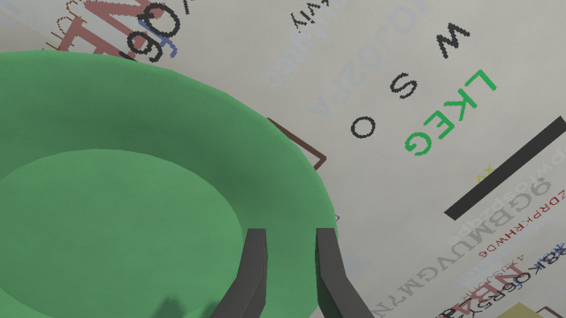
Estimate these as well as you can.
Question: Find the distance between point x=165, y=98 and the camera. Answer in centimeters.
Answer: about 13.0 centimeters

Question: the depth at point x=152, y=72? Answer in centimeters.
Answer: about 12.0 centimeters

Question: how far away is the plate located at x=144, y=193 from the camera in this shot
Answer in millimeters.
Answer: about 166 millimeters

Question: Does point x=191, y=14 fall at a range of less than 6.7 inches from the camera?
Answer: yes

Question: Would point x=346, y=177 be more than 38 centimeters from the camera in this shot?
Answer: no

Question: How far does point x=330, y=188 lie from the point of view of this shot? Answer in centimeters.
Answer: about 18.8 centimeters

